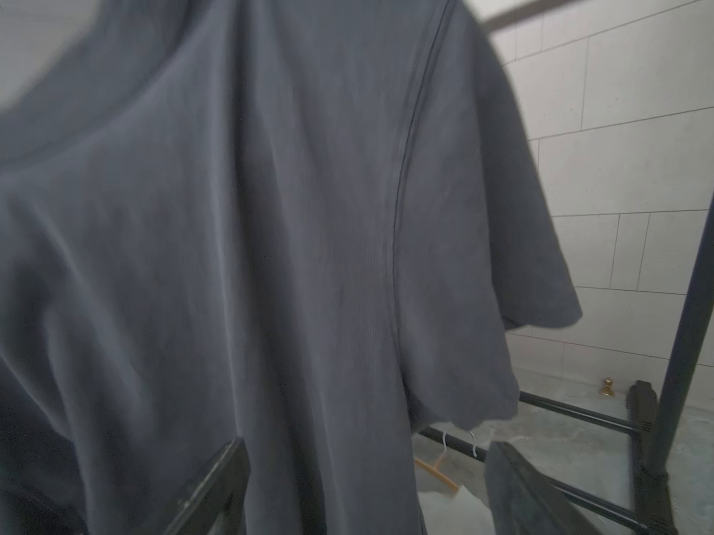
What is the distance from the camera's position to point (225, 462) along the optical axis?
0.271 feet

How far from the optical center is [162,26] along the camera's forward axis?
0.140 metres

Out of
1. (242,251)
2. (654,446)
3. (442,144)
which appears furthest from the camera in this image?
(654,446)

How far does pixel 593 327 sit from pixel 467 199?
615 millimetres

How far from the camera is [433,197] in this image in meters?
0.137

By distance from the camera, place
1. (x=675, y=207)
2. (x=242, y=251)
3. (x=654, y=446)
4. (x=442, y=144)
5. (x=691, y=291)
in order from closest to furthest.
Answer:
(x=442, y=144), (x=242, y=251), (x=691, y=291), (x=654, y=446), (x=675, y=207)

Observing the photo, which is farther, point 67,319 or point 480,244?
point 67,319

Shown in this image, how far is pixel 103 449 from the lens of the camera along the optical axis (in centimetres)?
17.3

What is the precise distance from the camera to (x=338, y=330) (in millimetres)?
155

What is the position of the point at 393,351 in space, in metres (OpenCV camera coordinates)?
(0.020, 0.042, 0.157)

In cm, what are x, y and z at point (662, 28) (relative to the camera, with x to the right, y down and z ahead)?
(41.2, -29.8, 41.0)

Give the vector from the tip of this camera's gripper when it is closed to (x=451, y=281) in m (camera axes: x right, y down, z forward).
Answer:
(0.043, -0.049, 0.052)

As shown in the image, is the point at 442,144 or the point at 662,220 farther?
the point at 662,220

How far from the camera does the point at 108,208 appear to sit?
15.1cm

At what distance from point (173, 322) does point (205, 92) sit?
11.2 centimetres

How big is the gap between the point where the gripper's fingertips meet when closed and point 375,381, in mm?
67

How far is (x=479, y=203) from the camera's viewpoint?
13.7 centimetres

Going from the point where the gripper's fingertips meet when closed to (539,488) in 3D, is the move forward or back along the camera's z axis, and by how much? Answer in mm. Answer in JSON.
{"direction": "back", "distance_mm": 25}

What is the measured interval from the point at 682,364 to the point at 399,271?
403 mm

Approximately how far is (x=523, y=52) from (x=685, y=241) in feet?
1.245

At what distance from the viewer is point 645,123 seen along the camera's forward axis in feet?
1.464

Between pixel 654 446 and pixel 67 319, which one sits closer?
pixel 67 319

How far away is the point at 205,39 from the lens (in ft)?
0.460

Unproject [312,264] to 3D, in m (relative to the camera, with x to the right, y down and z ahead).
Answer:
(-0.022, -0.001, 0.149)

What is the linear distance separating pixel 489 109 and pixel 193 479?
0.562ft

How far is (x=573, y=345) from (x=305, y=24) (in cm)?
70.3

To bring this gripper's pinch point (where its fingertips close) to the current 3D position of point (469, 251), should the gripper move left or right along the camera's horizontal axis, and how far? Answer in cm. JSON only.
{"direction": "right", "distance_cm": 5.0}
